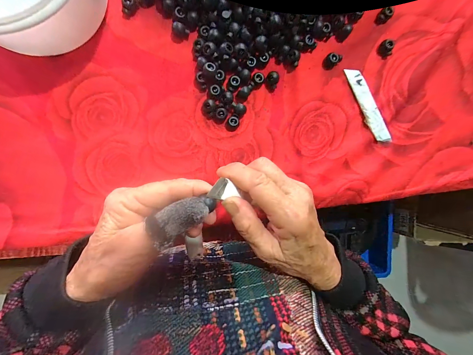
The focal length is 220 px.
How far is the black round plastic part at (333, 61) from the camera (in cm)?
27.0
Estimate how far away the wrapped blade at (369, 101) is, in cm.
27.9
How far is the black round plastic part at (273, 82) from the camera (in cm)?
26.9
